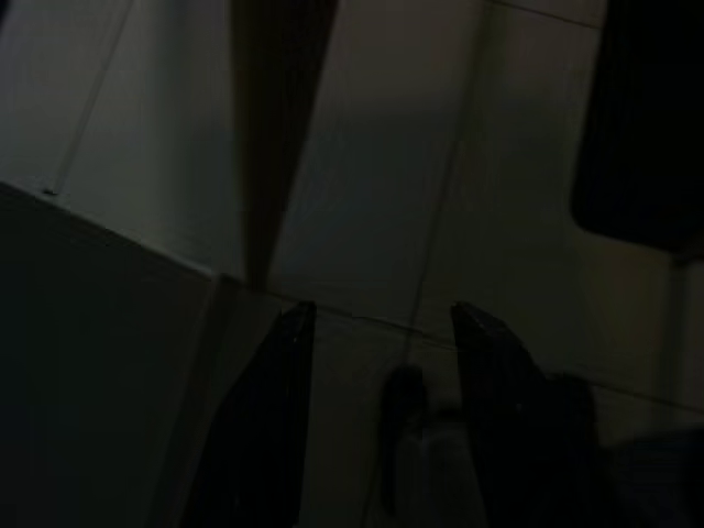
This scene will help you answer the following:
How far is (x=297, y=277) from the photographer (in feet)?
2.17

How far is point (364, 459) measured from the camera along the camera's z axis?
62.2 cm

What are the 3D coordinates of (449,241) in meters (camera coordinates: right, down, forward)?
(0.152, -0.039, 0.678)

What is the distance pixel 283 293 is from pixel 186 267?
19.0cm

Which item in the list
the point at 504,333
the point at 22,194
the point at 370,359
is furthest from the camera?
the point at 370,359

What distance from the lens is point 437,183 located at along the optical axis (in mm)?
694

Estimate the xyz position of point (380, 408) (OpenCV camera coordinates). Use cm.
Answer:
(4.2, 20.4, 63.5)

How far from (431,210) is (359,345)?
236mm

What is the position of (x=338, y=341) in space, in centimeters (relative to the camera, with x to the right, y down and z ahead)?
(-1.8, 11.0, 64.9)

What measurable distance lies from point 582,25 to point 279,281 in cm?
70.1

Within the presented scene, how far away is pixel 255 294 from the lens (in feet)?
2.15

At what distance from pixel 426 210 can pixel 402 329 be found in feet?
0.62

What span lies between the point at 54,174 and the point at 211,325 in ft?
1.24

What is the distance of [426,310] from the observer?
0.66 m

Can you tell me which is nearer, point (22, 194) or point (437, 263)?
point (22, 194)

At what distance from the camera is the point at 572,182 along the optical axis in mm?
713

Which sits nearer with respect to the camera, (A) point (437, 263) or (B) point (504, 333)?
(B) point (504, 333)

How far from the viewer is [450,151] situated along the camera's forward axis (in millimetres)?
707

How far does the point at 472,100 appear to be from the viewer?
73.2 centimetres

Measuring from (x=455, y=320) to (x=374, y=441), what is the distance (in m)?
0.57

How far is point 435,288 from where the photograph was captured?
0.67 m

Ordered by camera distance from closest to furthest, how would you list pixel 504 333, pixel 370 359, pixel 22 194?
pixel 504 333, pixel 22 194, pixel 370 359

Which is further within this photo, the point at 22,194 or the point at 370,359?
the point at 370,359
